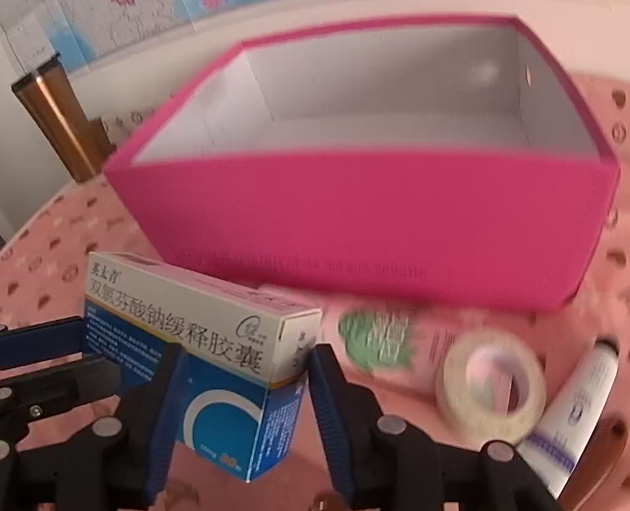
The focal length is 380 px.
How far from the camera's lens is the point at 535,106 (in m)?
0.261

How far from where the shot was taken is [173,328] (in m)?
0.122

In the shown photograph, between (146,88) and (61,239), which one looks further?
(146,88)

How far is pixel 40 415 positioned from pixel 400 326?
0.167m

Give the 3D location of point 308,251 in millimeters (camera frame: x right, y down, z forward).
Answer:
(-3, -2, 214)

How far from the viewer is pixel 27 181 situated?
2.855 ft

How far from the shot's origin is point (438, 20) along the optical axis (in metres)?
0.289

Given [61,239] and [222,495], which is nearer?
[222,495]

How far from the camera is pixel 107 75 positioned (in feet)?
1.608

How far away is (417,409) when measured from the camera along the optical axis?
15.8 cm

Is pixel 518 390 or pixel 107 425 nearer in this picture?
pixel 107 425

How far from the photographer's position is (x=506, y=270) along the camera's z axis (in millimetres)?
177

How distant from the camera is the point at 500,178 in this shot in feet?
0.461

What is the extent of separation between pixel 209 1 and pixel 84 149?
0.279 metres

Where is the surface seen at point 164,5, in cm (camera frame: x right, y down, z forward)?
(-17.7, -32.5, 38.0)

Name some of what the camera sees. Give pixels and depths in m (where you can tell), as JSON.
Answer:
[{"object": "white tube", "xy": [576, 415]}, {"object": "tape roll", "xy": [492, 387], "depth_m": 0.164}, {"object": "copper tumbler", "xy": [64, 119], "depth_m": 0.420}, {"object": "pink storage box", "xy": [372, 217], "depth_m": 0.180}, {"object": "pink tube", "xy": [377, 340], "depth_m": 0.184}]

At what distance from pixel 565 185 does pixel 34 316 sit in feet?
1.339

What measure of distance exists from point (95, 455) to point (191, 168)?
0.160 metres
